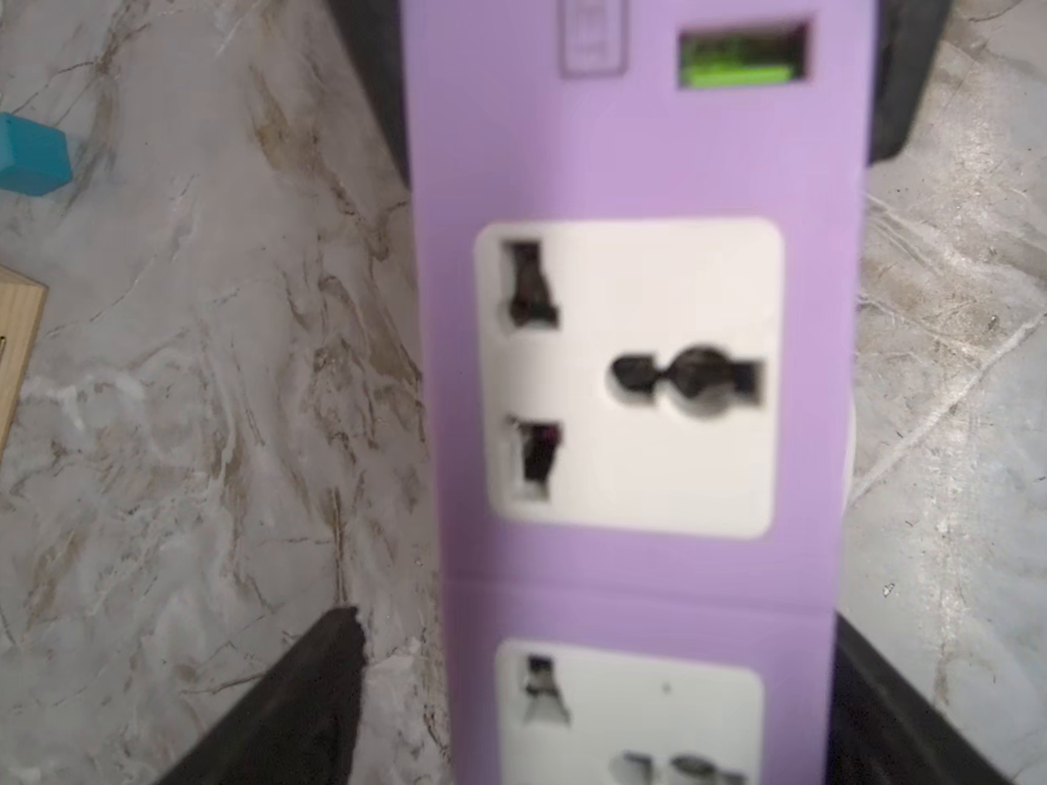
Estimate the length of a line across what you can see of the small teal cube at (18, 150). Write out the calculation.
Real size ≈ 3.6 cm
Opposite edges: (11, 189), (25, 120)
Apparent size = sqrt((25 - 11)^2 + (189 - 120)^2) = 70 px
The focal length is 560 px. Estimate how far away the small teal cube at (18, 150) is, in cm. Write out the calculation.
Depth = focal length * real size / apparent size = 560 * 3.6 / 70 = 28.8 cm
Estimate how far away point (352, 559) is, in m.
0.271
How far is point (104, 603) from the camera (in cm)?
30.4
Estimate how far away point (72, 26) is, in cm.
32.5
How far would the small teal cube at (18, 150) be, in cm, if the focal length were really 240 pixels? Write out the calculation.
Depth = focal length * real size / apparent size = 240 * 3.6 / 70 = 12.3 cm
